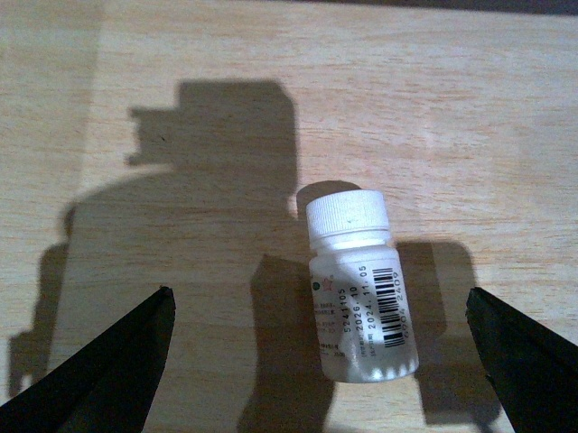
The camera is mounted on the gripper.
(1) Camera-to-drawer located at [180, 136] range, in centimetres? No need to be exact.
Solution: ~14 centimeters.
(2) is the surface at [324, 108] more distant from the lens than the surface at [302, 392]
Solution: Yes.
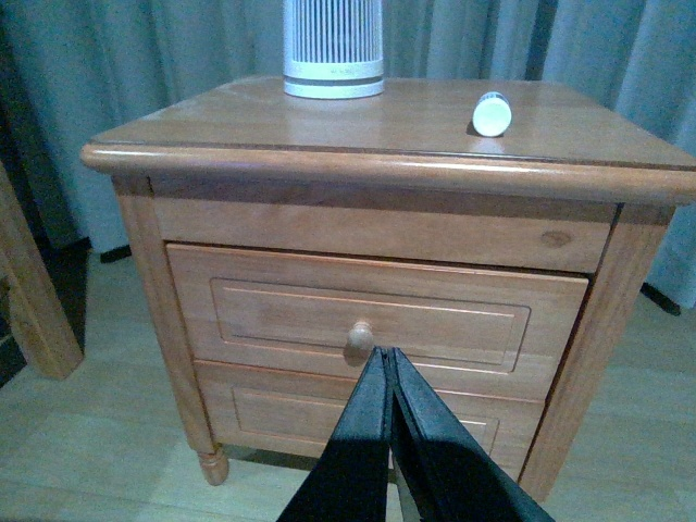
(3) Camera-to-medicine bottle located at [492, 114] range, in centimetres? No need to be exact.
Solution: ~35 centimeters.
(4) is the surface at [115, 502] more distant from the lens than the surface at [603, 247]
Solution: Yes.
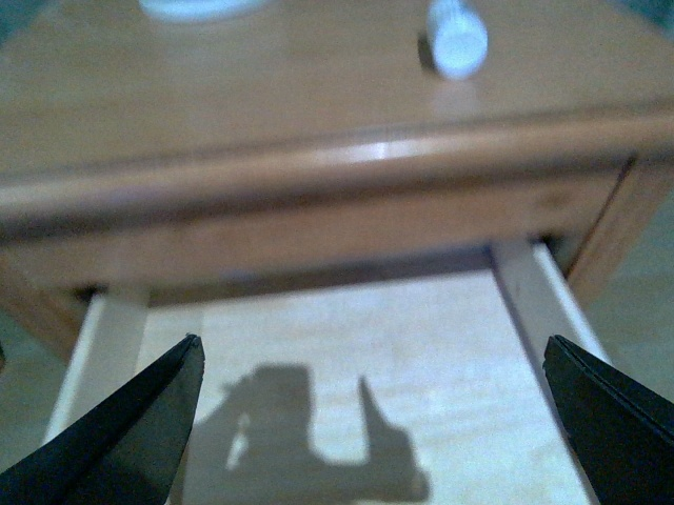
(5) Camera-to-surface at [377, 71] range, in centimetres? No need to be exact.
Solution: ~23 centimeters.
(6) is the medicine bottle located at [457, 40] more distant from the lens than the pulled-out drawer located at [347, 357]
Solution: No.
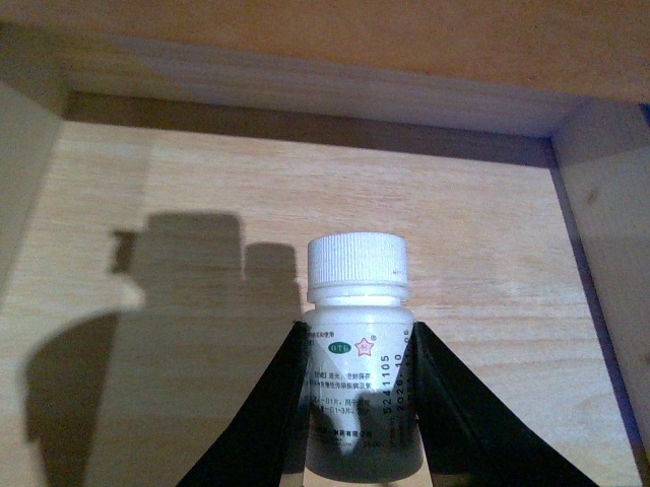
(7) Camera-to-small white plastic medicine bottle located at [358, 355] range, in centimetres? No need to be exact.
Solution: ~9 centimeters.
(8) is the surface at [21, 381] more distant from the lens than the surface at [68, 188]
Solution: No.
